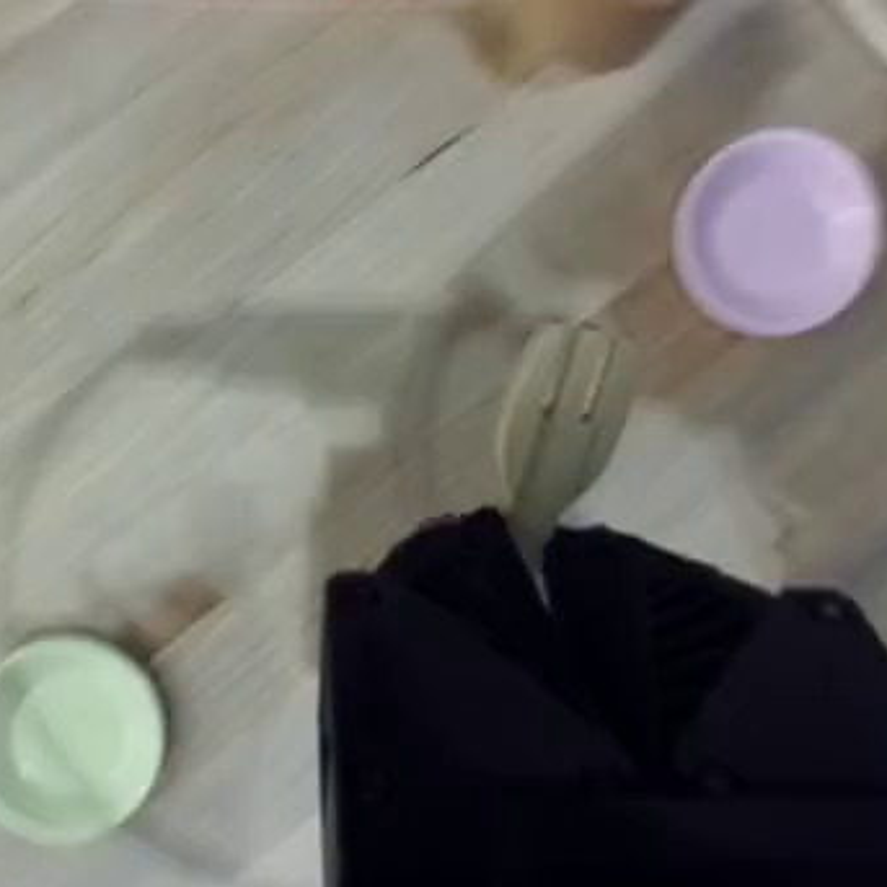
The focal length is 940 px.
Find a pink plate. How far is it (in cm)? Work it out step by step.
Location: (777, 231)
Endpoints: (673, 232), (883, 232)
Apparent size = 883 - 673 = 210 px
Actual size ≈ 8.2 cm
Distance from the camera = focal length · actual size / apparent size = 940 · 8.2 / 210 = 36.7 cm
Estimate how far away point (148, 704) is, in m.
0.377
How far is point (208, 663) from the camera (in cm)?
38.7
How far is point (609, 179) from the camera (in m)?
0.381
